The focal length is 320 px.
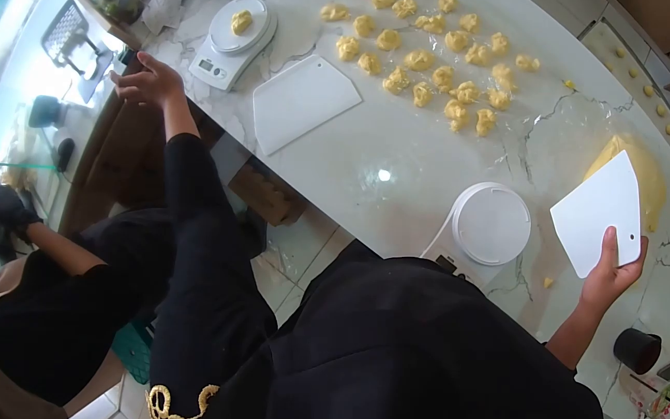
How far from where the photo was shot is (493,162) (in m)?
0.485

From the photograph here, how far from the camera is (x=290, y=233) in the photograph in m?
1.425

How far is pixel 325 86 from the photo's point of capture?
0.530 m

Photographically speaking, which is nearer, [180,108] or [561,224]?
[561,224]

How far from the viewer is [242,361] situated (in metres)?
0.160

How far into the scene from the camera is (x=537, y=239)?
47.5cm

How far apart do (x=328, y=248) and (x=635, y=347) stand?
1197 mm

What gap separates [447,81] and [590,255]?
35.7cm

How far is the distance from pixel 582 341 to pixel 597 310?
52 mm

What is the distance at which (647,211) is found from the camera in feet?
1.248

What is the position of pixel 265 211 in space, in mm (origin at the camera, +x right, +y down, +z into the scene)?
(-262, 6, 1186)

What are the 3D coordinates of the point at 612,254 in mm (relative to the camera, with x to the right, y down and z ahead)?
(310, 52, 257)

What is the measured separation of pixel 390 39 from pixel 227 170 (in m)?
0.863

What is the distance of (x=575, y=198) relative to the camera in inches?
13.50

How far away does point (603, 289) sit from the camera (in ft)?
0.842

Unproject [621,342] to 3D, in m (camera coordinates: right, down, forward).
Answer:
(0.605, 0.297, 0.434)

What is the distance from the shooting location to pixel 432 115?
0.499 metres

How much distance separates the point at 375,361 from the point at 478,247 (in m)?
0.384

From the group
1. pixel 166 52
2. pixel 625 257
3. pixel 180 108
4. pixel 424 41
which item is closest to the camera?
pixel 625 257

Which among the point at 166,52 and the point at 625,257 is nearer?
the point at 625,257

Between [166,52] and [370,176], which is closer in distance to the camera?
[370,176]

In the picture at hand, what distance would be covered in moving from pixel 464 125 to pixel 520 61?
170 mm

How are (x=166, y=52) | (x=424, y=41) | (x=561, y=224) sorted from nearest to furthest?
(x=561, y=224), (x=424, y=41), (x=166, y=52)
